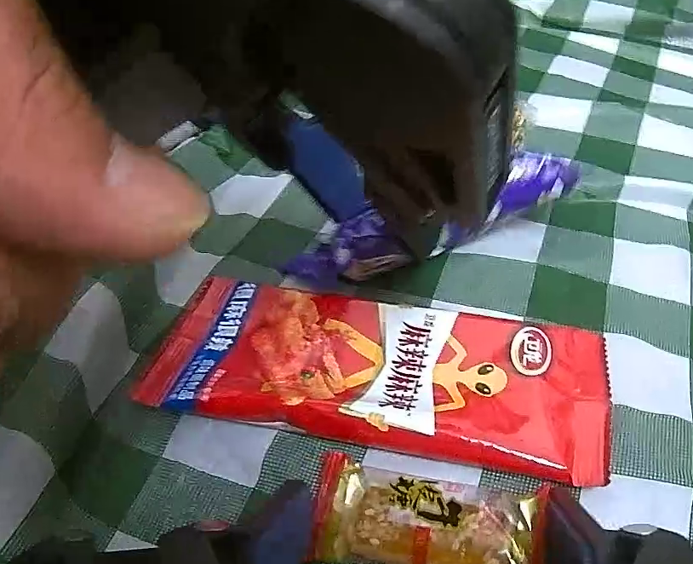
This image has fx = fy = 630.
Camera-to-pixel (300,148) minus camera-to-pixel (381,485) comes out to five centimetres.
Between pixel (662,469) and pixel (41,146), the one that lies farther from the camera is pixel (662,469).
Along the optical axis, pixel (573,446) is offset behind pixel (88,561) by eight centimetres.
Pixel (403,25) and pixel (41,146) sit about five centimetres from each other.
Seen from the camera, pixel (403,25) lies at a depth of nine centimetres.
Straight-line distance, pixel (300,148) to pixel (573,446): twelve centimetres.
